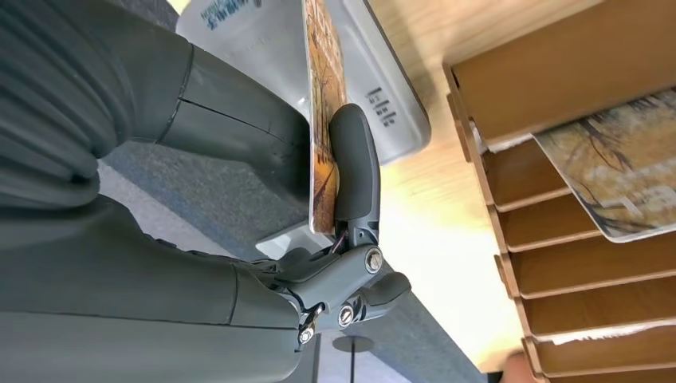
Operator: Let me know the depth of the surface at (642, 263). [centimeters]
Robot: Somewhere near 14.2 centimeters.
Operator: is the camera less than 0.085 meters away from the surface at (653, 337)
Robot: no
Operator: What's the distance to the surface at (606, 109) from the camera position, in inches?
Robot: Approximately 5.1 inches.
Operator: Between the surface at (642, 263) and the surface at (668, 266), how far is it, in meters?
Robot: That's roughly 0.008 meters.
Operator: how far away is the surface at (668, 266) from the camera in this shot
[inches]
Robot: I'd say 5.4 inches.
